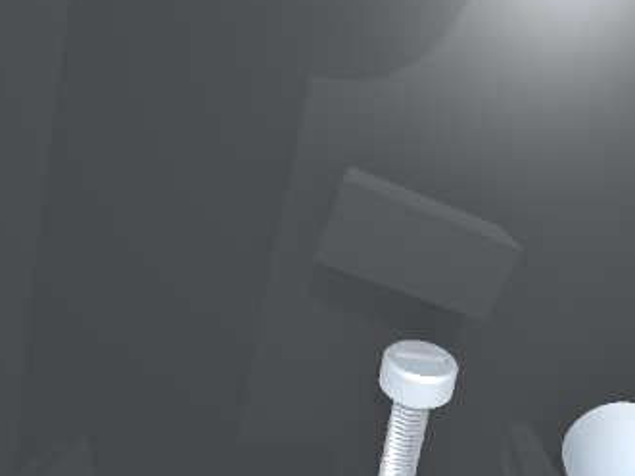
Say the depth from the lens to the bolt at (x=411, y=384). Approx. 16.4 cm.
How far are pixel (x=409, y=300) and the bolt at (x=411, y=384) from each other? Approx. 3.6 cm.
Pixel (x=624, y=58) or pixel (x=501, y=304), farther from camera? Pixel (x=501, y=304).
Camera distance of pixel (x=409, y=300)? Approx. 18.7 cm.
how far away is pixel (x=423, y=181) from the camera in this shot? Approx. 17.3 cm.
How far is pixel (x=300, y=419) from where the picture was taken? Approx. 21.0 cm.
